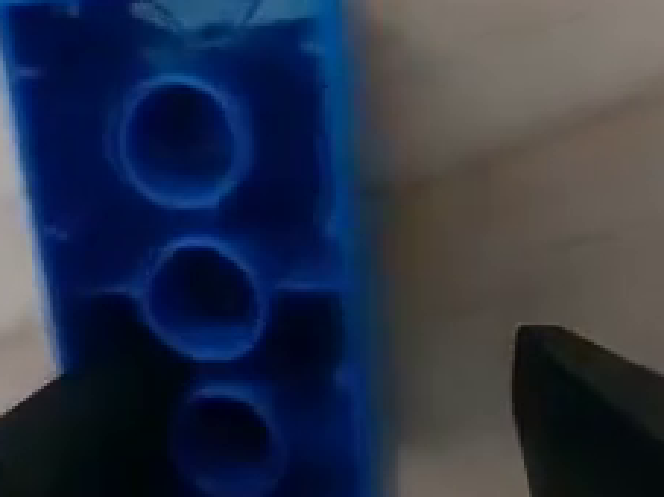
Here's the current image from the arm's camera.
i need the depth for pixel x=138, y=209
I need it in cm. Roughly 9.8 centimetres from the viewpoint.
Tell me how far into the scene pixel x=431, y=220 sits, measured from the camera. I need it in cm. Maybe 11.1 centimetres.
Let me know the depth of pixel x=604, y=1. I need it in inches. Close to 4.0 inches.
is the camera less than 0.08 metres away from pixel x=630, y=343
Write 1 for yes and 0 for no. 0
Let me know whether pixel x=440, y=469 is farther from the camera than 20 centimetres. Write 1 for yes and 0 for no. 0
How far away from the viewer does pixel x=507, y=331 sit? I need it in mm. About 115 millimetres from the camera.
